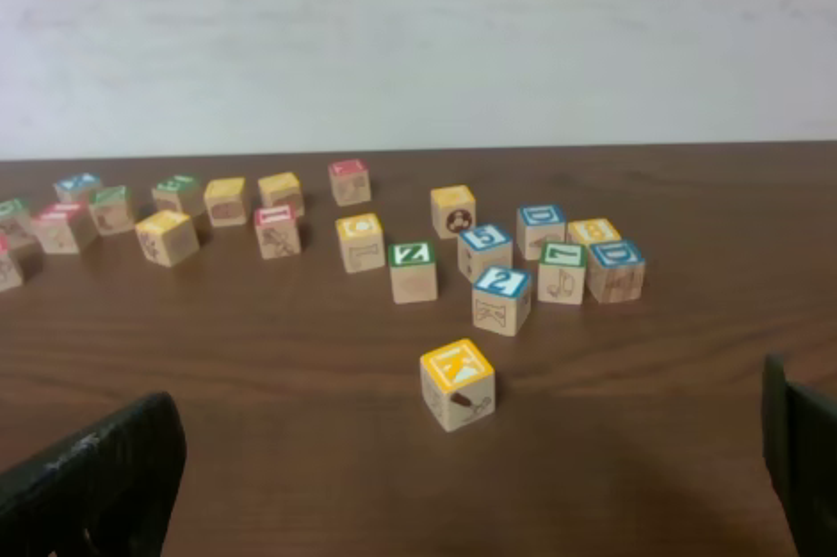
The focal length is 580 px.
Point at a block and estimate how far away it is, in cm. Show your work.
Pixel: (456, 371)
Edge pixels: (443, 348), (473, 420)
Apparent size = √((473 - 443)² + (420 - 348)²) = 78 px
Physical size ≈ 4.1 cm
Depth = focal length × physical size / apparent size = 580 × 4.1 / 78 = 30.5 cm
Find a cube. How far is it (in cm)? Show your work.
Pixel: (412, 255)
Edge pixels: (411, 245), (415, 301)
Apparent size = √((415 - 411)² + (301 - 245)²) = 56 px
Physical size ≈ 3.9 cm
Depth = focal length × physical size / apparent size = 580 × 3.9 / 56 = 40.4 cm
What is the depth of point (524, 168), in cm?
57.4
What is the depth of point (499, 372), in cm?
33.7
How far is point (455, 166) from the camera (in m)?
0.58
